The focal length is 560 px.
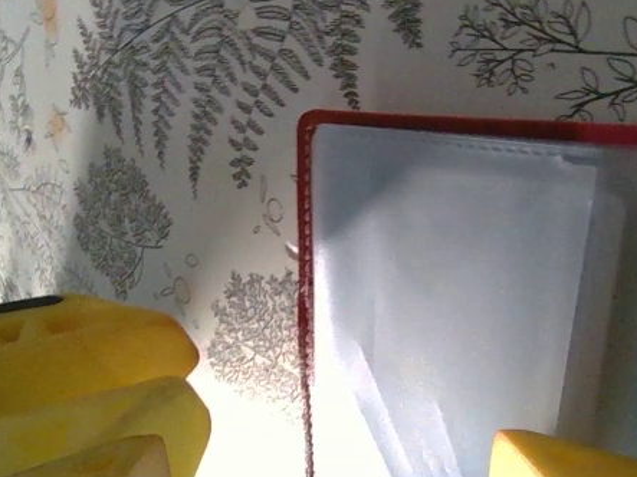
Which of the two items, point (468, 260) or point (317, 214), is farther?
point (317, 214)

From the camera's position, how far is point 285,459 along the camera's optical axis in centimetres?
16.3

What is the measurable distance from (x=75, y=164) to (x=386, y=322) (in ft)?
0.54

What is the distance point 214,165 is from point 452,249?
8.4 cm

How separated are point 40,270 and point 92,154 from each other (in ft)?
0.31

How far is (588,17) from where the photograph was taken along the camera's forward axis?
8.5cm

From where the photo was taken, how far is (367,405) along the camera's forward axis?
11.7cm

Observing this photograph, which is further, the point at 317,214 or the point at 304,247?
the point at 304,247

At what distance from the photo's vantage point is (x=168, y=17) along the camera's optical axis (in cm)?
15.9

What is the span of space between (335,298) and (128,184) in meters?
0.11

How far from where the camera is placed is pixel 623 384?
0.08 metres

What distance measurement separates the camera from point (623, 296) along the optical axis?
0.260 feet

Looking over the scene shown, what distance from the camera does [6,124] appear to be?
0.873 ft

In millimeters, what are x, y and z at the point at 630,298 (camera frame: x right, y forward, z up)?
(45, 79, -9)

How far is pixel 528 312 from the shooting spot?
8.7 cm

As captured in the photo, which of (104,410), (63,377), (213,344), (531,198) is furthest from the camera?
(213,344)

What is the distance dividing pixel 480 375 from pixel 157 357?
81 mm

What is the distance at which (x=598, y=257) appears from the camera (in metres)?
0.08

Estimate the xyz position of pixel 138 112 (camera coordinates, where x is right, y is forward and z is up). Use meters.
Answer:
(-0.058, 0.181, 0.040)

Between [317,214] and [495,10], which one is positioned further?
[317,214]

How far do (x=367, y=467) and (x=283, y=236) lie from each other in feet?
0.19

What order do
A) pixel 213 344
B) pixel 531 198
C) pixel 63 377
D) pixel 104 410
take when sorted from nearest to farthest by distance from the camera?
pixel 531 198 < pixel 104 410 < pixel 63 377 < pixel 213 344

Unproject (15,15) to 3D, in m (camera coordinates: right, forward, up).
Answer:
(-0.126, 0.233, 0.093)
